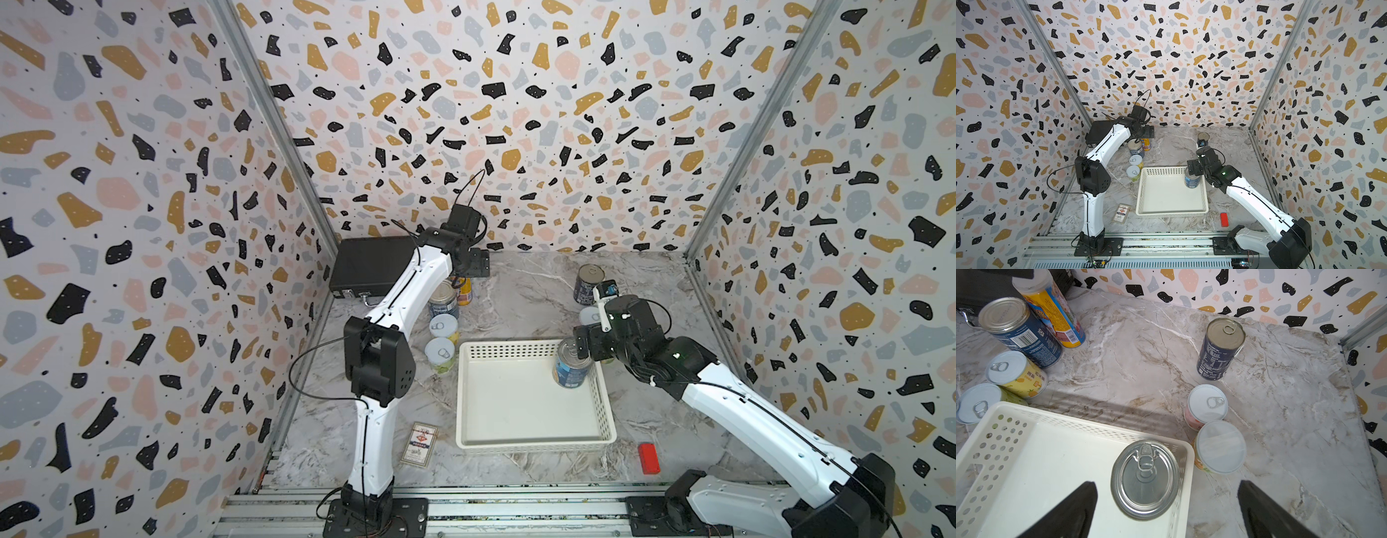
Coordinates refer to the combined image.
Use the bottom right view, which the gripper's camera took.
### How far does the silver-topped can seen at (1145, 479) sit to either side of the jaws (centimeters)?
The left/right gap between the gripper fingers and the silver-topped can seen at (1145, 479) measures 3.0 cm to the left.

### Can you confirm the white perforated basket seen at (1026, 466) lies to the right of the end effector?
no

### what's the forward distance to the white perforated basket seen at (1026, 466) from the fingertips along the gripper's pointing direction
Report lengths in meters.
Moving straight along its axis, the tool tip reaches the level of the white perforated basket seen at (1026, 466) after 0.141 m.

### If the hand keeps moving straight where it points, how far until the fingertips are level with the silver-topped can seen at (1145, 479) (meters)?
Counting only the direction the gripper points, the silver-topped can seen at (1145, 479) is ahead of the jaw tips by 0.067 m.

